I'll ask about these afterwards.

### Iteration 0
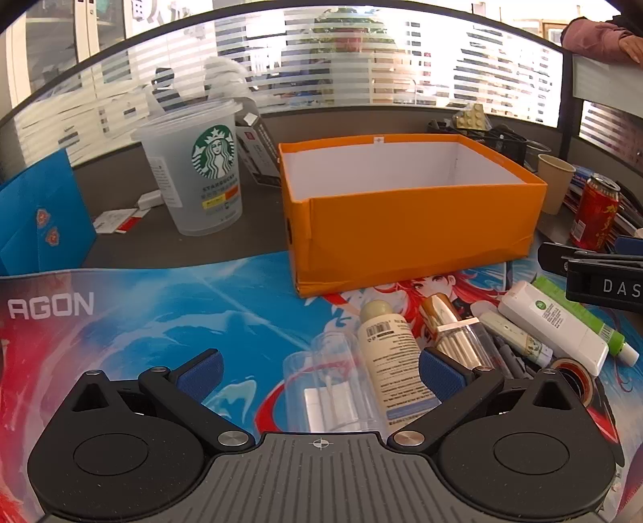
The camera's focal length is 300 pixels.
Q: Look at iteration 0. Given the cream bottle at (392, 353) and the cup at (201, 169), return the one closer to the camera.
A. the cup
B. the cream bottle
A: B

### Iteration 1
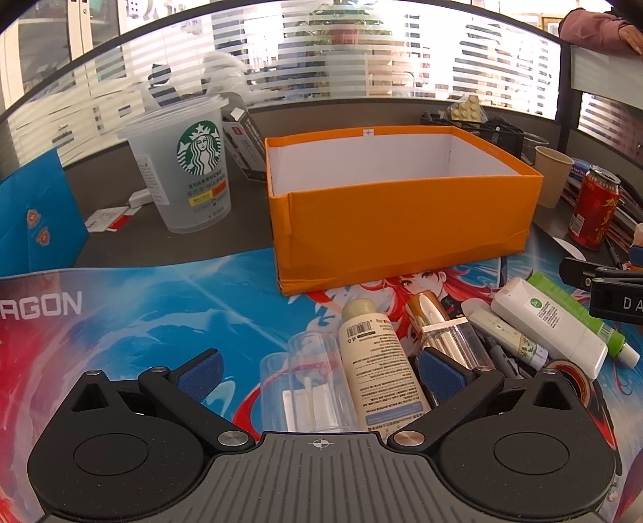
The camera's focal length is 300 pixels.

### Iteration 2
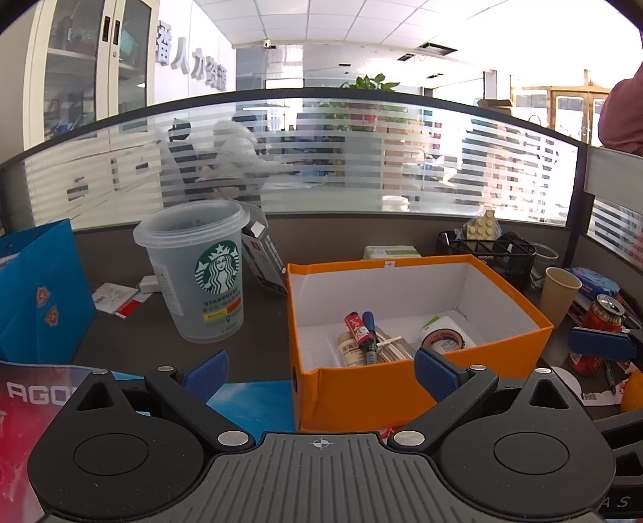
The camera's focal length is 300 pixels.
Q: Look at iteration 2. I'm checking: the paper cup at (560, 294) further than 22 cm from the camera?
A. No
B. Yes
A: B
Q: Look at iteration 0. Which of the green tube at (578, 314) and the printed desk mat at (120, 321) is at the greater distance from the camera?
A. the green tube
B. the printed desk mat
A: B
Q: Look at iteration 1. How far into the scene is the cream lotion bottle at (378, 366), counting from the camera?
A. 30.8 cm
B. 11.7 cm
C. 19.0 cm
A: C
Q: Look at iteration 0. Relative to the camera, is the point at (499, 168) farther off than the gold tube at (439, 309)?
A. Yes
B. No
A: A
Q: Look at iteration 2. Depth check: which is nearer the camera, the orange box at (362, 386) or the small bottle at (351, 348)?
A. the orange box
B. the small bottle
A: A
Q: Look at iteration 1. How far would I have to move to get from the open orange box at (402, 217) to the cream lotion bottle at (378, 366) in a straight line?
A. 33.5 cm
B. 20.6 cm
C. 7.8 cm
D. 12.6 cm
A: D
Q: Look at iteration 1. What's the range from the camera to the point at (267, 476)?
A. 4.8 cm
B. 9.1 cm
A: A
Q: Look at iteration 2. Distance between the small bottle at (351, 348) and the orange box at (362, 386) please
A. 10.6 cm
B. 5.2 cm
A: A
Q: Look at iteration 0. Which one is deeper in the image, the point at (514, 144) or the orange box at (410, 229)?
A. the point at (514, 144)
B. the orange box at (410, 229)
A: A
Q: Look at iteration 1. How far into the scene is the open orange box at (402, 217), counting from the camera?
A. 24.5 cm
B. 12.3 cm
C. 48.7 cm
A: A
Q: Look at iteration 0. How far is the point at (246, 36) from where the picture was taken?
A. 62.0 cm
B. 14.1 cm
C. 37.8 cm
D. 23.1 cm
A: C
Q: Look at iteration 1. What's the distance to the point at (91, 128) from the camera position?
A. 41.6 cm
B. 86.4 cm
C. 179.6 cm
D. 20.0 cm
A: A
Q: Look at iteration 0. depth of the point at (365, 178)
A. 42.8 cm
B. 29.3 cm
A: A
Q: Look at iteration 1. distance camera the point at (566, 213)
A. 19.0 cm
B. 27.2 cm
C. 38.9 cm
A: C
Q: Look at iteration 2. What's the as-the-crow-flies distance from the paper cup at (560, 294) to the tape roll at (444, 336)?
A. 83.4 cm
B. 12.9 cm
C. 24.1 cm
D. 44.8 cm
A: C
